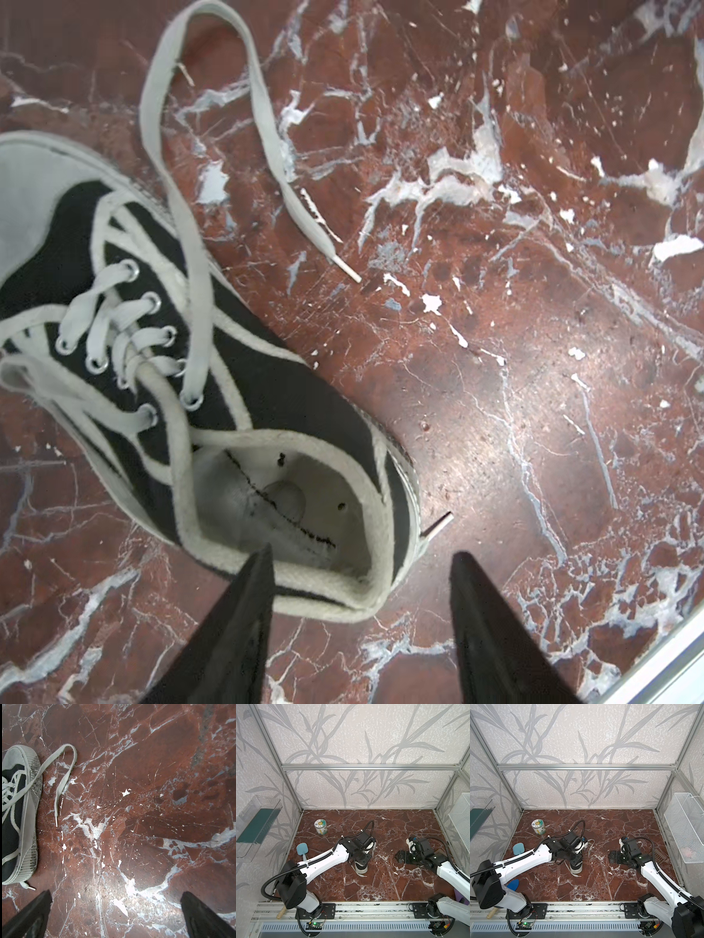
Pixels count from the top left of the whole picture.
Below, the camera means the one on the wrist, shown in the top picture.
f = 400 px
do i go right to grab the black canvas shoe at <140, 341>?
Nope.

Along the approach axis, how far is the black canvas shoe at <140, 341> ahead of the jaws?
That'd be 8 centimetres.

